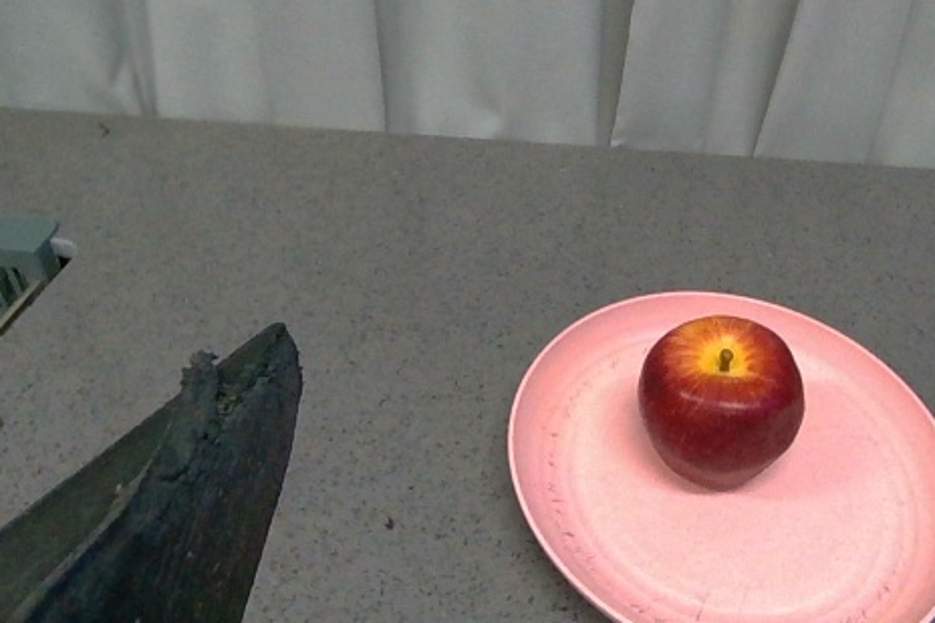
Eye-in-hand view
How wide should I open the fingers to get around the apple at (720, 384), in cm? 8.0cm
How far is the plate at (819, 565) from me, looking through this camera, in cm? 37.4cm
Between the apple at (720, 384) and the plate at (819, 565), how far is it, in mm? 97mm
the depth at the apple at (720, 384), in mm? 375mm
